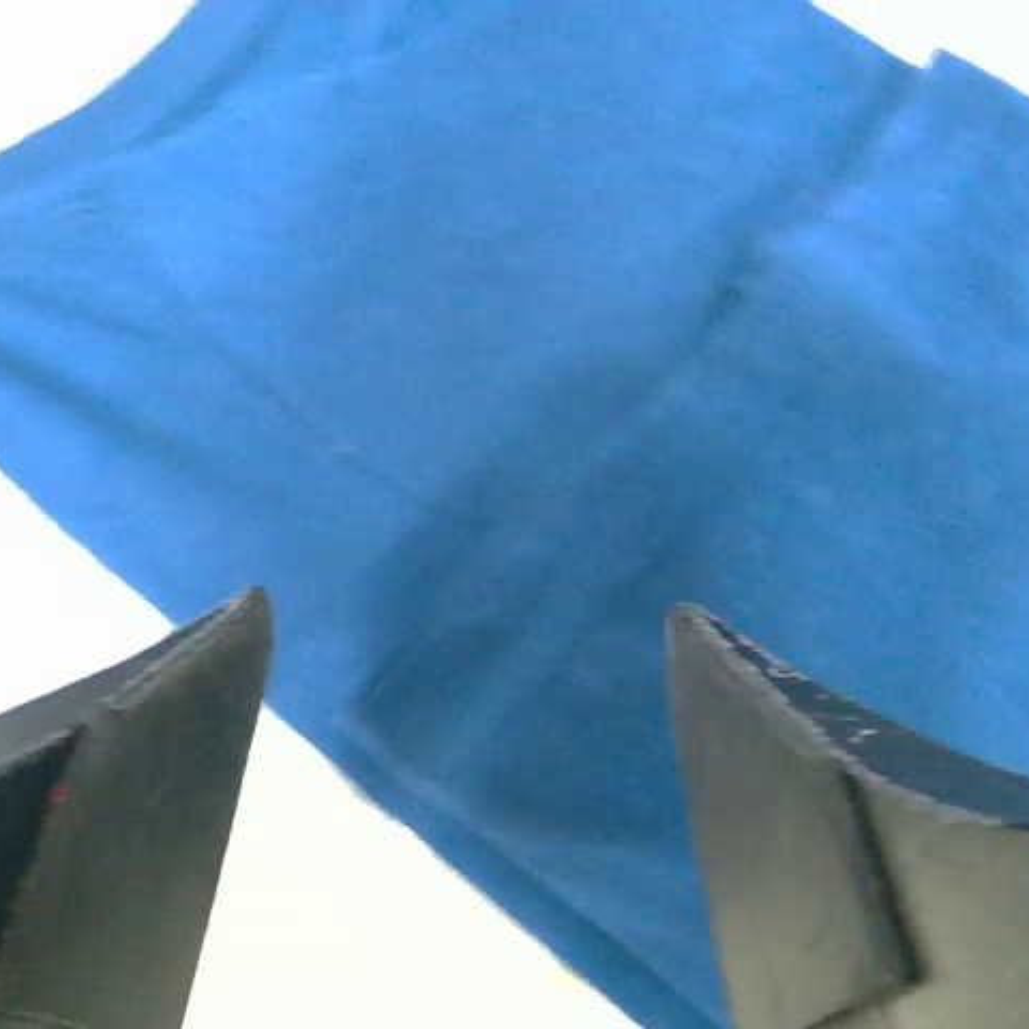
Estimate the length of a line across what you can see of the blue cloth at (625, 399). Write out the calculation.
Physical span: about 24.7 cm
Endpoints: (325, 750), (910, 66)
Apparent span = sqrt((910 - 325)^2 + (750 - 66)^2) = 900 px
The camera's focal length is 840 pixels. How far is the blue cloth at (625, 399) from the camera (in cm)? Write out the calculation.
Depth = focal length * physical span / apparent span = 840 * 24.7 / 900 = 23.1 cm
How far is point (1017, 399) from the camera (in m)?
0.218
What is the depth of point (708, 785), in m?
0.122
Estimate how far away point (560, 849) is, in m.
0.199
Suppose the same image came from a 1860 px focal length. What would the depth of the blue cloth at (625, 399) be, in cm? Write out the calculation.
Depth = focal length * physical span / apparent span = 1860 * 24.7 / 900 = 51.0 cm
